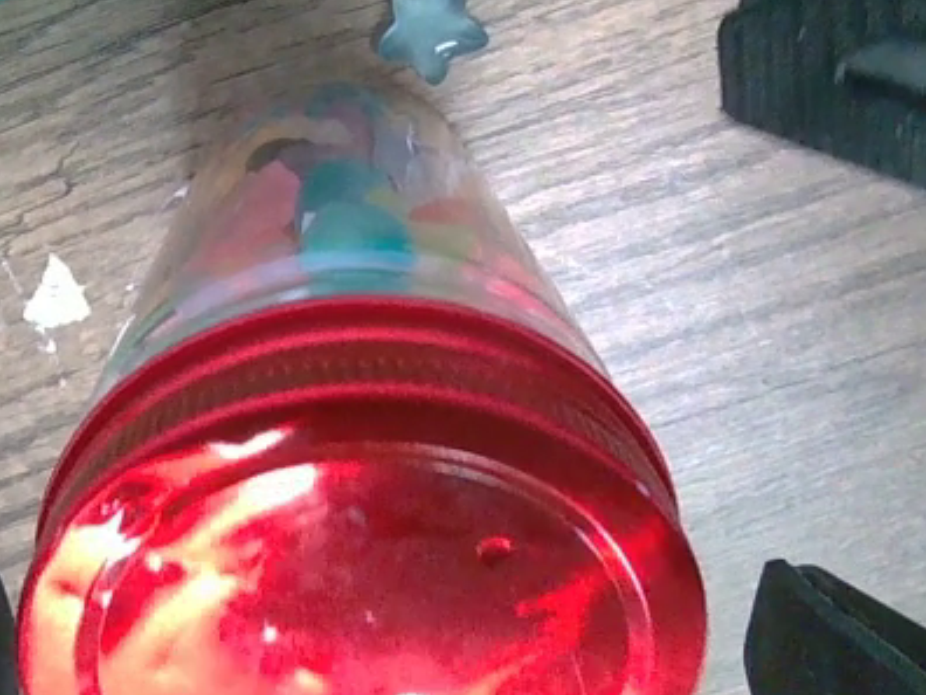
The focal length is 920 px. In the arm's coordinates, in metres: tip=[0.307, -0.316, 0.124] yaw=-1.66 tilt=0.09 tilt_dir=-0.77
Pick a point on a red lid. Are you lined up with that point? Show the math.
Red lid: at (365, 621)
Going straight down, the gripper lands at: (384, 623)
Gap right in the image ≈ -0.003 m
Gap up in the image ≈ 0.011 m
Image right, in the arm's axes = (cos(yaw), sin(yaw)) = (cos(-1.66), sin(-1.66)) = (-0.089, -0.996)
Image up, in the arm's axes = (-sin(yaw), cos(yaw)) = (0.996, -0.089)
Move = gap right × image right + gap up × image up = -0.003 × (-0.089, -0.996) + 0.011 × (0.996, -0.089) = (0.011, 0.002) m
Target = tip + move = (0.307, -0.316) + (0.011, 0.002) = (0.318, -0.314) m
Distance to move = √(0.011² + 0.002²) = 0.011 m
Lined up (within 0.02 m)? 0.011 < 0.02, so yes
